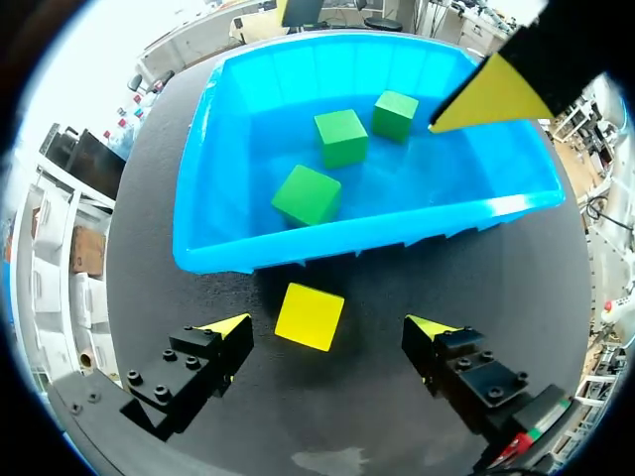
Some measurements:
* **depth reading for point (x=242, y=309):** 5.2 inches
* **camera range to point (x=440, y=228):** 2.7 inches
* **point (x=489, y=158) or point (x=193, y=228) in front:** point (x=193, y=228)
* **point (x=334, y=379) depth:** 4.7 inches
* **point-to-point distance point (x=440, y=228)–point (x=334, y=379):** 4.5 inches
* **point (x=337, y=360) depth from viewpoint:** 4.8 inches
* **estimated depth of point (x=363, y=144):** 4.9 inches
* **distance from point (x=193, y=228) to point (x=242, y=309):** 3.2 inches
